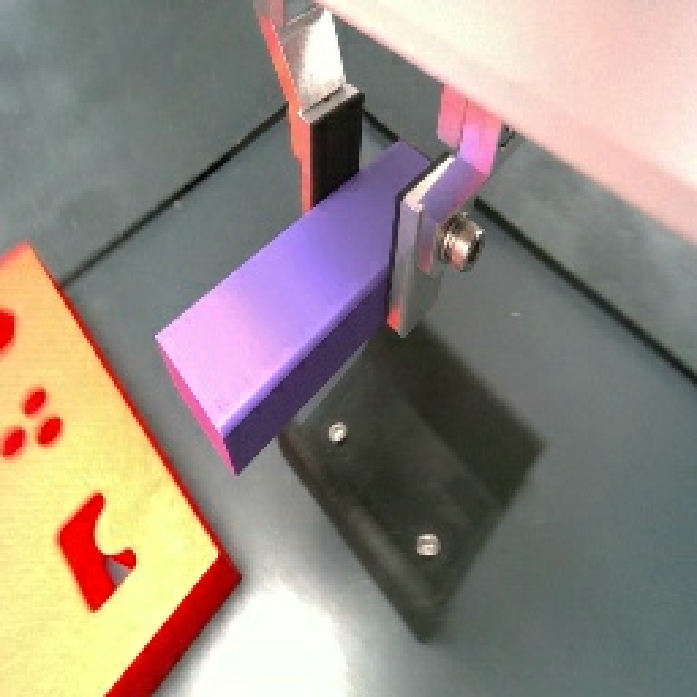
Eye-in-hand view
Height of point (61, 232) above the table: 2.5 cm.
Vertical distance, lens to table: 26.6 cm.
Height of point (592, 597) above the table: 0.0 cm.
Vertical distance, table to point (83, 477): 4.9 cm.
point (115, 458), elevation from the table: 5.0 cm.
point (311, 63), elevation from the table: 18.4 cm.
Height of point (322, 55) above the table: 18.4 cm.
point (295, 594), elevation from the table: 0.0 cm.
